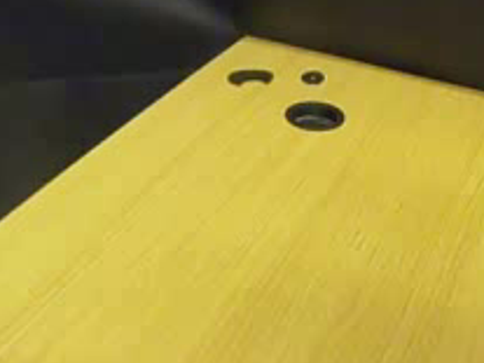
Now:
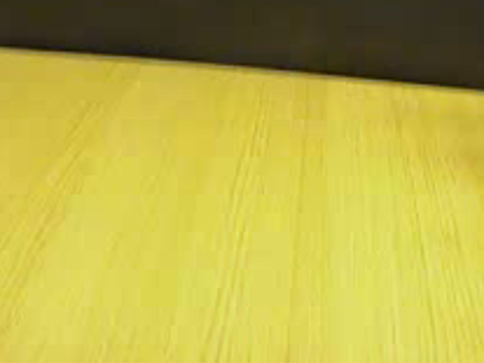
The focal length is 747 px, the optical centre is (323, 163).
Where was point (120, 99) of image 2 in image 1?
out of view
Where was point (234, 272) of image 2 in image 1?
out of view
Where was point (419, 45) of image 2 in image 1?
out of view
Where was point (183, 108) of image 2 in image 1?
out of view
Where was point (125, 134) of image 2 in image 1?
out of view
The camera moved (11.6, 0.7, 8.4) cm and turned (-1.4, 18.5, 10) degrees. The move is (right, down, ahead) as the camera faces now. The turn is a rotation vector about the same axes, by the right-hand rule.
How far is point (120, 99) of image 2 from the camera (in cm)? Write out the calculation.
In image 1: out of view, so can't triangulate
Depth by eye ≈ 61.9 cm
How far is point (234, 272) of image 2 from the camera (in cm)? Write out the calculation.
In image 1: out of view, so can't triangulate
Depth by eye ≈ 44.5 cm
